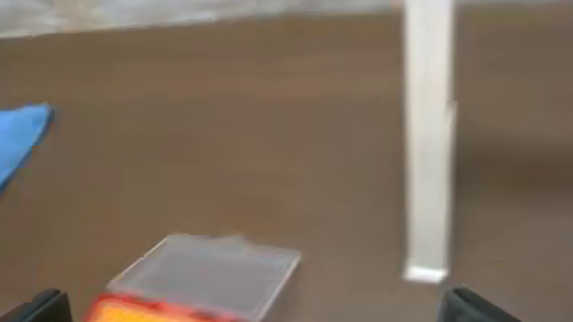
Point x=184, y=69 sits 22.6 inches from the camera.
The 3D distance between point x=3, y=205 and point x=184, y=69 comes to 10.4 inches.
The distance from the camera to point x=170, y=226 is 16.6 inches.
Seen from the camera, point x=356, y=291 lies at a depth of 13.6 inches.
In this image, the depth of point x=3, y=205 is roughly 19.5 inches.
